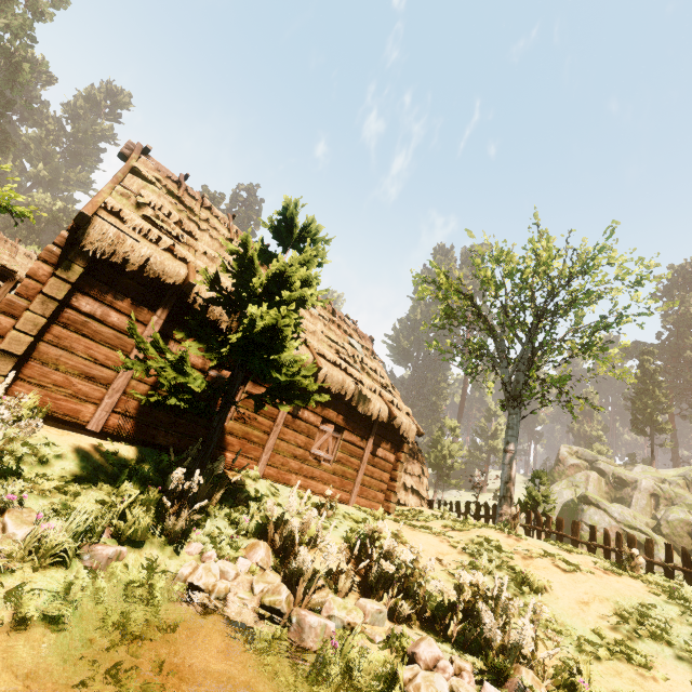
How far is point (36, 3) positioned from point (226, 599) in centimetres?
6953

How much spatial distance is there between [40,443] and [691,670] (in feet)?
36.9

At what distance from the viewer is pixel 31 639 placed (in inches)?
111

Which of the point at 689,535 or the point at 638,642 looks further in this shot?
the point at 689,535

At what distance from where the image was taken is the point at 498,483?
7006 cm

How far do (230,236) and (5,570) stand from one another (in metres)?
10.4

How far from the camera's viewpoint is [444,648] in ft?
16.8

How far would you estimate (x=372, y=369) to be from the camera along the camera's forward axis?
15.0 m

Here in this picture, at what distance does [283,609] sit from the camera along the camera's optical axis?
438cm

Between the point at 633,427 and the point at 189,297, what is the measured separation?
2201 inches

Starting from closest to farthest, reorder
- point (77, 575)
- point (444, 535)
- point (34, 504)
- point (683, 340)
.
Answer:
point (77, 575) → point (34, 504) → point (444, 535) → point (683, 340)

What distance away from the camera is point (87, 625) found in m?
3.29

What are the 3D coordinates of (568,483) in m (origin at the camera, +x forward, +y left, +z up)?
(39.94, -25.65, -15.91)

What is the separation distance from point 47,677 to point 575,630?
8.42m

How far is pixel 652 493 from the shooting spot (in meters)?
35.7

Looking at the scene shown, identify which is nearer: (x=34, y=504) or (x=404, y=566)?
(x=34, y=504)

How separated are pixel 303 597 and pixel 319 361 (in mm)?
6002

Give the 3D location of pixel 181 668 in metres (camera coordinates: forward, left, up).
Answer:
(3.28, 1.56, -3.06)

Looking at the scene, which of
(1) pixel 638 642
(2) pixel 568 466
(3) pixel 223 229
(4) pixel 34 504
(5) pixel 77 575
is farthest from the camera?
(2) pixel 568 466

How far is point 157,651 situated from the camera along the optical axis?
3.36 m

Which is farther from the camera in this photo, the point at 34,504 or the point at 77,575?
the point at 34,504

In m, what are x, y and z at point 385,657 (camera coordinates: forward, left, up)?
(4.21, -0.48, -3.80)

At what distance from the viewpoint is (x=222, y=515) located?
6.25 meters
